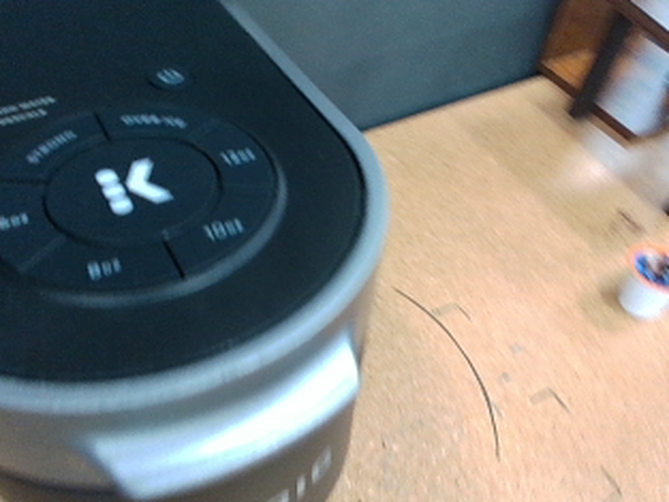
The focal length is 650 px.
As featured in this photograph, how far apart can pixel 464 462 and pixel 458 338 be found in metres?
0.101

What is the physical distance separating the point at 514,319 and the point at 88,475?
0.433 metres

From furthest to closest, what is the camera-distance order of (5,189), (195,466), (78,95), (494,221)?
(494,221), (78,95), (5,189), (195,466)

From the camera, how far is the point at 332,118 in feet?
0.590

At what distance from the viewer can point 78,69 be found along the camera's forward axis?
18.9 centimetres

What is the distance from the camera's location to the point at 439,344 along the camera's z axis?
0.501 m

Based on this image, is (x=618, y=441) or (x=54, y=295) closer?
(x=54, y=295)

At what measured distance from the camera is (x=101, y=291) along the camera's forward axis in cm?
13.4

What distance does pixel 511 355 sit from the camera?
49.8 cm

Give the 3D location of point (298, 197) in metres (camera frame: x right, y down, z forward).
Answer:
(-0.009, -0.013, 0.157)

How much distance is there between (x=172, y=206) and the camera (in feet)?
0.499

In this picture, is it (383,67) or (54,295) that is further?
(383,67)

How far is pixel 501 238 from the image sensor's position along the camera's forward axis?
1.911 feet

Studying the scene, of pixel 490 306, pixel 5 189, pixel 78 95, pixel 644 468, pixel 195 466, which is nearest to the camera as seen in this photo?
pixel 195 466

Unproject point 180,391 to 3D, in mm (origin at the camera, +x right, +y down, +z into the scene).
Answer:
(-28, 26, 120)

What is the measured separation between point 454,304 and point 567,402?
112 millimetres

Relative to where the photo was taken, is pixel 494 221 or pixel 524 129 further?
pixel 524 129

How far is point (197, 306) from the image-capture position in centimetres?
13.3

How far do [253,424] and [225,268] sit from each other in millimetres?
33

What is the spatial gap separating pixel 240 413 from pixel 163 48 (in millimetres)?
122

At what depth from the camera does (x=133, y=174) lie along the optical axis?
15.9 cm

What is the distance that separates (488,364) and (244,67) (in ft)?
1.173

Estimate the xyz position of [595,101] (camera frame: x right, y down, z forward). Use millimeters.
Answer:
(273, -157, 687)
